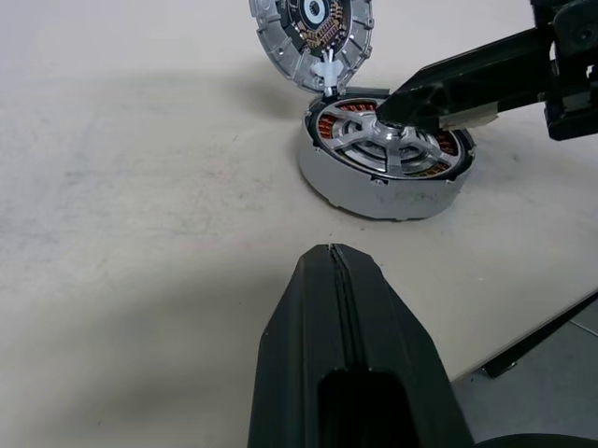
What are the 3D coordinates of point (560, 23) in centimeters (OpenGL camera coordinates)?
(9.4, 7.4, -13.0)

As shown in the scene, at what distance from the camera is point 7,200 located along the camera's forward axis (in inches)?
6.48

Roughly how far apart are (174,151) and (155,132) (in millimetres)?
22

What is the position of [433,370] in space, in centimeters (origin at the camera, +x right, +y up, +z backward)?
(2.2, -2.4, -6.1)

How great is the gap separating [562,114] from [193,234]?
167 millimetres

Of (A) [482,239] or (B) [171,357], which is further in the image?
(A) [482,239]

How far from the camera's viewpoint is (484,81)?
0.153 m

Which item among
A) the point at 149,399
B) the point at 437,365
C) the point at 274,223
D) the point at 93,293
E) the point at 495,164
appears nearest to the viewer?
the point at 437,365

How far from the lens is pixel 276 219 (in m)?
0.176

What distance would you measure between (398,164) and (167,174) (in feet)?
0.382

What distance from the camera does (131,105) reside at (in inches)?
8.96

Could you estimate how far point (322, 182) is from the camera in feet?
0.606

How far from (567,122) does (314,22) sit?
5.42 inches

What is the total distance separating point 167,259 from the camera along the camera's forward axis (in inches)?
5.98

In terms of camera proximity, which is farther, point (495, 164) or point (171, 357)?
point (495, 164)

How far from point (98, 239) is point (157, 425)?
8.3cm

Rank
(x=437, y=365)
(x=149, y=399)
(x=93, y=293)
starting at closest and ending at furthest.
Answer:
(x=437, y=365) → (x=149, y=399) → (x=93, y=293)

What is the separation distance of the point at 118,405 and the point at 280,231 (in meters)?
0.093

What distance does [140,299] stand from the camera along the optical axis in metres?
0.138

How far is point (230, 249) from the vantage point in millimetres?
160

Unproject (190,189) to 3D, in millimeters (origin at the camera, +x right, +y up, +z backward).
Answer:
(-54, 19, -183)

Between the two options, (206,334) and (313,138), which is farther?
(313,138)

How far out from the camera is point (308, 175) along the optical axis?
7.55 inches
